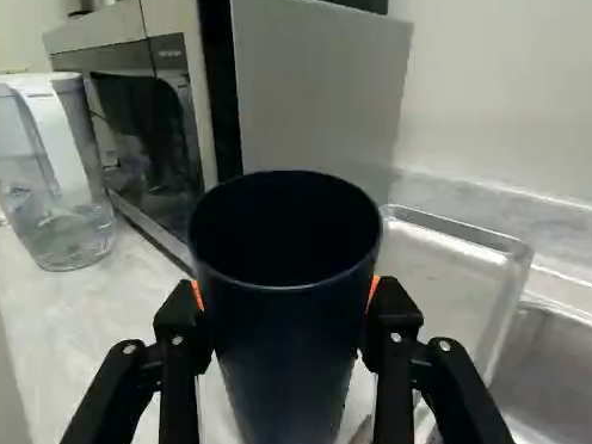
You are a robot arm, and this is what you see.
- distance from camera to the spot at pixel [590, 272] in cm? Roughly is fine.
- about 42 centimetres
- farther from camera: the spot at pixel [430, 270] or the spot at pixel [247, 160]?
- the spot at pixel [430, 270]
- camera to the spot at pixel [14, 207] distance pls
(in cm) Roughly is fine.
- about 35 centimetres
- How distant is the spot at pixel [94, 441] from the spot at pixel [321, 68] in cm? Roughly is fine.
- about 33 centimetres
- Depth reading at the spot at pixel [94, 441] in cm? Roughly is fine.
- about 8 centimetres
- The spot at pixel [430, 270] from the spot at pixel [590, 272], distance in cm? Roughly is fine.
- about 23 centimetres
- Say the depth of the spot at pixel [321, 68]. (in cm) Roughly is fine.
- about 30 centimetres
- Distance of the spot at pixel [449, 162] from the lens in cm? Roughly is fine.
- about 52 centimetres
